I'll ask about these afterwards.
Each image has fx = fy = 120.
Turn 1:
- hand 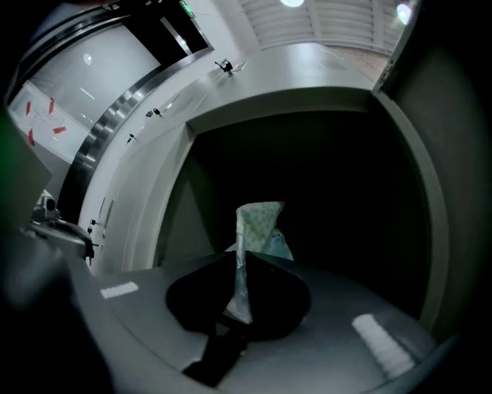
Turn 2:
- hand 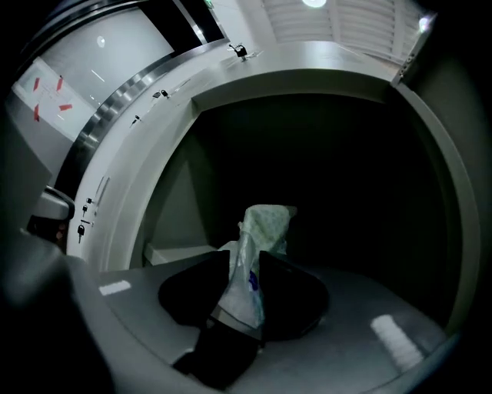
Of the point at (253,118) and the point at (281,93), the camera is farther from the point at (253,118).
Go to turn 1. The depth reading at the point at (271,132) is 15.1 cm.
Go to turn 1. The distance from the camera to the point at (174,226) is 15.4 cm.
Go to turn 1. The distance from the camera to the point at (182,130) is 15.2 cm.
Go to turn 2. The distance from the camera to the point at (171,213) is 15.1 cm.
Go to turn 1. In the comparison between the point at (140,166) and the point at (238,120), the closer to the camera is the point at (238,120).
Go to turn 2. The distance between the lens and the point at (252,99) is 11.9 cm.
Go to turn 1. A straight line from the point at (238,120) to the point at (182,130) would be 8.9 cm long.
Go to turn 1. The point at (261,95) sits 10.8 cm from the camera.
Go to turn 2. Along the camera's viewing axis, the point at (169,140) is 12.3 cm out.
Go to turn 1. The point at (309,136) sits 14.1 cm from the camera.
